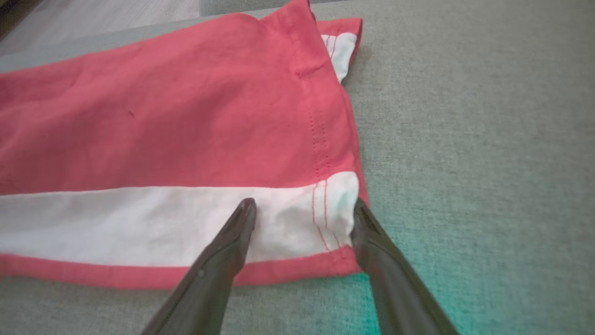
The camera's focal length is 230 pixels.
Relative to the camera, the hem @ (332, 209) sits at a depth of 9.8 centimeters.
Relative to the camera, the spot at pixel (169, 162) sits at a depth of 12.5 centimeters.
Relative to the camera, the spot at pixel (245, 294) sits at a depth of 9.9 centimeters.
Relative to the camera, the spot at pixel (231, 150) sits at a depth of 12.3 centimeters.
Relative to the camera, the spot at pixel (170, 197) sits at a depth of 11.9 centimeters.
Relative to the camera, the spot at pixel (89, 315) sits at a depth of 10.5 centimeters.
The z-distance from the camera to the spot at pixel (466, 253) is 9.3 centimeters.
